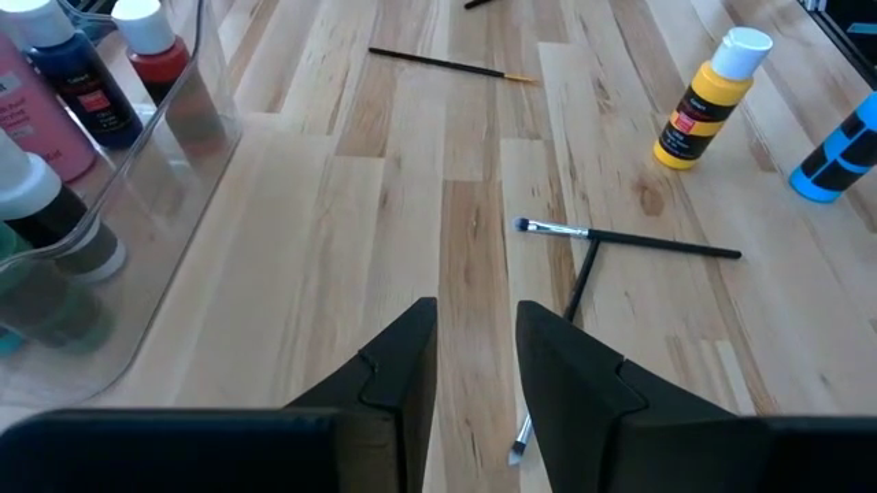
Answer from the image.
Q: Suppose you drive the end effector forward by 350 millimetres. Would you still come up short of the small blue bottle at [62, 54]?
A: No.
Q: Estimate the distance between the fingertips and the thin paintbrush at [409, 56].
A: 360 millimetres.
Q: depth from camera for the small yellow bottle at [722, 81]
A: 284 millimetres.
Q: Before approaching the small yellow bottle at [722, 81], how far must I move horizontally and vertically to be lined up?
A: Right by 171 millimetres, then up by 61 millimetres.
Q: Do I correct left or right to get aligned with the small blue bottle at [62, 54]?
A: Left.
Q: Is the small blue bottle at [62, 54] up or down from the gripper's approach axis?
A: Up.
